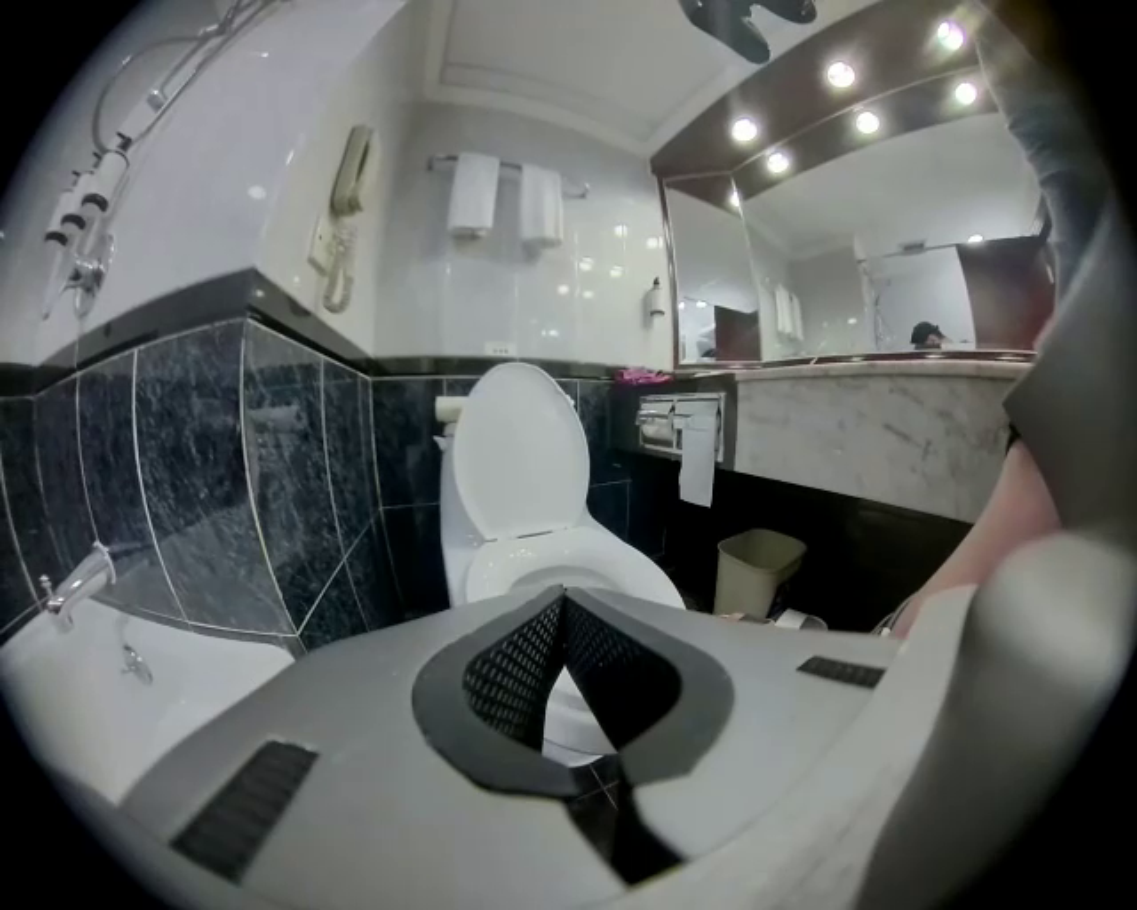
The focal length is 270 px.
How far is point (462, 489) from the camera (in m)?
0.60
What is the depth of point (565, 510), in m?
0.71
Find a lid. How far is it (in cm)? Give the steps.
Position in the image: (519, 438)
Opposite edges: (454, 460), (585, 438)
Span in pixels = sqrt((585 - 454)**2 + (460 - 438)**2) = 133 px
Actual span ~ 35.1 cm
Distance from the camera = focal length * actual span / span in pixels = 270 * 35.1 / 133 = 71.3 cm
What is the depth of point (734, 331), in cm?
104.2
